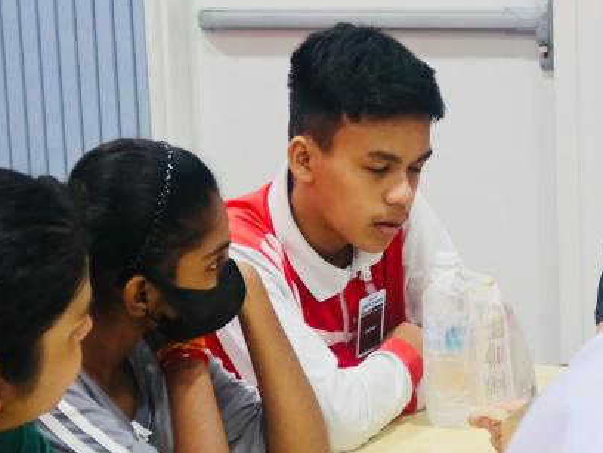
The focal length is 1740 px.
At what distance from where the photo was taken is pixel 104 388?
2.14m

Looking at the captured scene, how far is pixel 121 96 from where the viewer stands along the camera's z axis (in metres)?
4.59

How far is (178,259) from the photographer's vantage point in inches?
81.5

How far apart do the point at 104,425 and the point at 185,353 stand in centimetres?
17

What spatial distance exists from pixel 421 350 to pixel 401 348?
0.10 ft

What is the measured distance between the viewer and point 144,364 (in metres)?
2.18

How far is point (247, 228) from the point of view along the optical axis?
2535 millimetres

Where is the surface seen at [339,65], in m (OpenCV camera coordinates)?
(0.06, -0.23, 2.55)

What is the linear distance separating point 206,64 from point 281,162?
34 centimetres

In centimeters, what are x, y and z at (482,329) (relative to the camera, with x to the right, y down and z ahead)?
(25, 14, 241)

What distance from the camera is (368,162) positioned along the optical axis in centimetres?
252

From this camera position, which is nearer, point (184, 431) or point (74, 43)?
point (184, 431)

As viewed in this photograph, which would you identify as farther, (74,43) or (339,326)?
(74,43)

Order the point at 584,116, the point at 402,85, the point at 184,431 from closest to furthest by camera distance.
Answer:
the point at 184,431 < the point at 402,85 < the point at 584,116

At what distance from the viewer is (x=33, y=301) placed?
1589 mm

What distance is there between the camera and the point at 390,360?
250 centimetres

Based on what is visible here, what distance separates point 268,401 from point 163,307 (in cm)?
21

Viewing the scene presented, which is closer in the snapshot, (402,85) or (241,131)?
(402,85)

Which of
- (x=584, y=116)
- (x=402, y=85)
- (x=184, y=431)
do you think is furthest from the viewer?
(x=584, y=116)

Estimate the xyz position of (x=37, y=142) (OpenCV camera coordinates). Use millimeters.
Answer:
(-700, -222, 4762)

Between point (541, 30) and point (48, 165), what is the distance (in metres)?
1.46

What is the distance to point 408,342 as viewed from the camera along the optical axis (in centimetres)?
258

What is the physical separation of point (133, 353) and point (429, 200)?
222 centimetres
